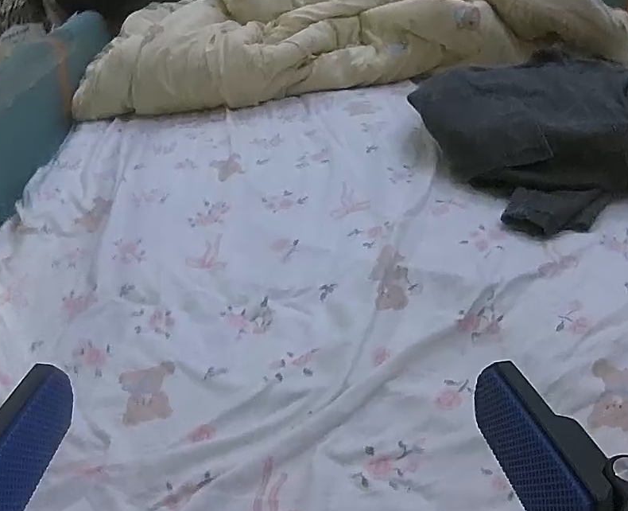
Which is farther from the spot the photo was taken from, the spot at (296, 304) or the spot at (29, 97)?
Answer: The spot at (29, 97)
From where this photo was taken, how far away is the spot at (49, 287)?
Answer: 50.2 centimeters
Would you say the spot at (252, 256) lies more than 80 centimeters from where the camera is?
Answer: No
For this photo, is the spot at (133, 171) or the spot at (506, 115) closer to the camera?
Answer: The spot at (506, 115)
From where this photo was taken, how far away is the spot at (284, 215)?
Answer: 58.0 centimeters
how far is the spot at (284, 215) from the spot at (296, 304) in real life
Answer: 15.2 centimeters
